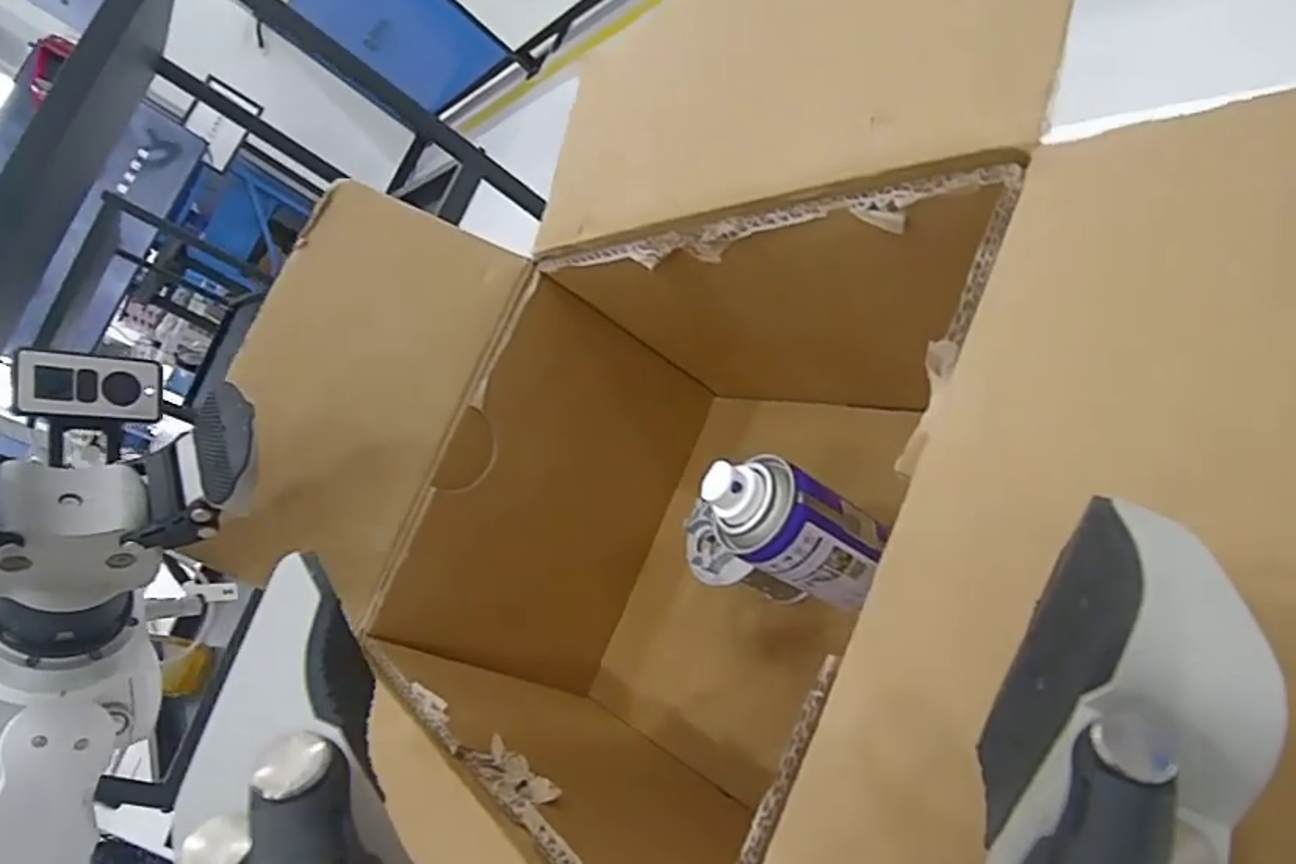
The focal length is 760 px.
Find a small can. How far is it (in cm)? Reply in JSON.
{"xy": [783, 522], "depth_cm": 29.6}
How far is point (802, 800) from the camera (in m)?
0.178
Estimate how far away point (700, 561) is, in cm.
37.1
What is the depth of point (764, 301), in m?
0.342
